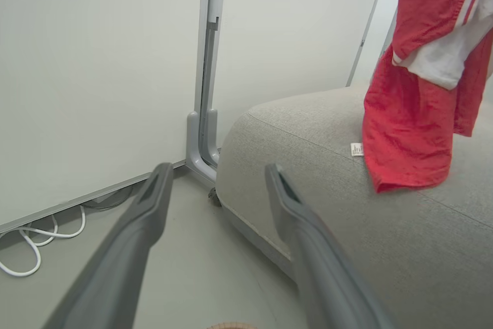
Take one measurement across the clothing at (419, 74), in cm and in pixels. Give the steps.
Physical size ~ 13.7 cm
Opposite edges: (383, 56), (479, 103)
Size in the image = sqrt((479 - 383)**2 + (103 - 56)**2) = 107 px
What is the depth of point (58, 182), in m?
0.544
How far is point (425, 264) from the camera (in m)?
0.282
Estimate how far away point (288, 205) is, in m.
0.078
